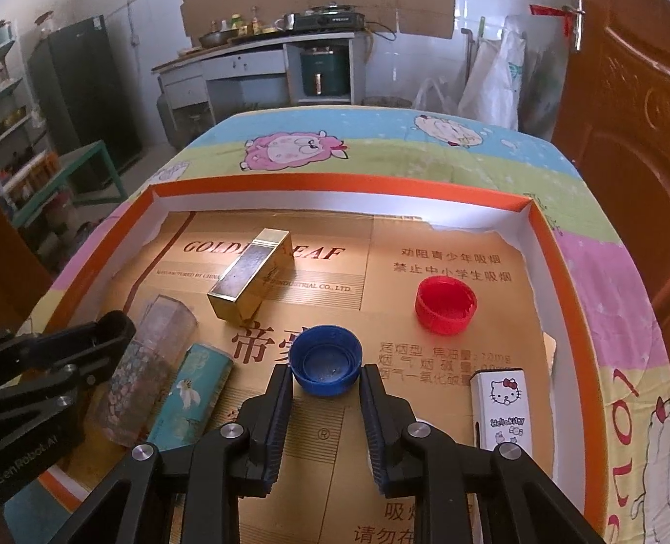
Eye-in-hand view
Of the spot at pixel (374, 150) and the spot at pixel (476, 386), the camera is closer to the spot at pixel (476, 386).
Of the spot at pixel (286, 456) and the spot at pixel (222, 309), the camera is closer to the spot at pixel (286, 456).
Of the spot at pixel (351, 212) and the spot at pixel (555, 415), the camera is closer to the spot at pixel (555, 415).
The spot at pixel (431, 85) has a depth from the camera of 953 millimeters.
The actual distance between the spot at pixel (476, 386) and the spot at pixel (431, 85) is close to 1180 millimeters.
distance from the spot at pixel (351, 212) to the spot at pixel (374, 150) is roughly 124 millimeters
